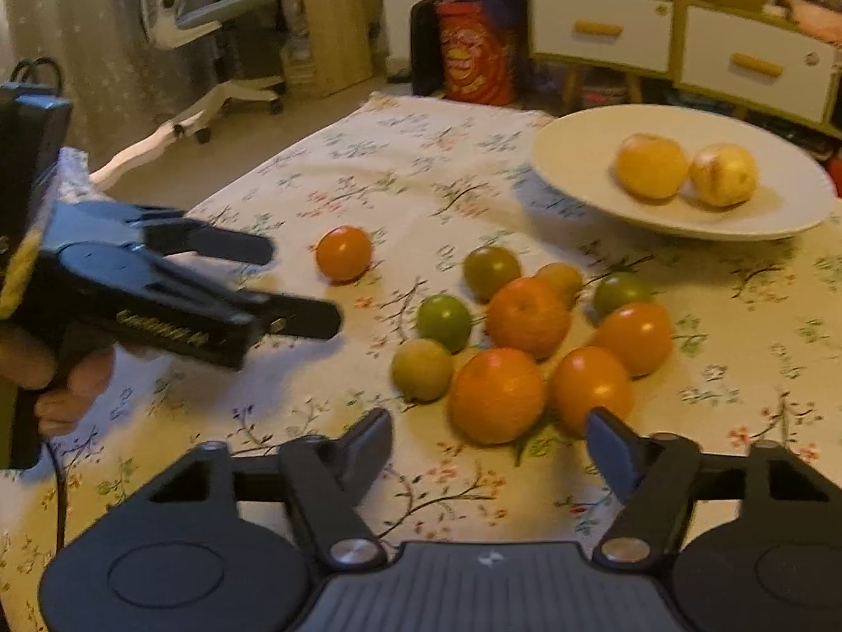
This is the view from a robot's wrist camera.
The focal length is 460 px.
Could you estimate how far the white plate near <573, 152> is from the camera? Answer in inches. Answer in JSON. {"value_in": 12.3}
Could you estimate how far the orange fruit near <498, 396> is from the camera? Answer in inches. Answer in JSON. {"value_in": 6.6}
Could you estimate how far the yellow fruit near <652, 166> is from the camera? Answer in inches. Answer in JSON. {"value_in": 10.9}
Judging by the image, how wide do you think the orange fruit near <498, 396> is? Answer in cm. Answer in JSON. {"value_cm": 3.9}
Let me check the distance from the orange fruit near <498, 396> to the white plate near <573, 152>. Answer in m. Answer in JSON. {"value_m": 0.213}
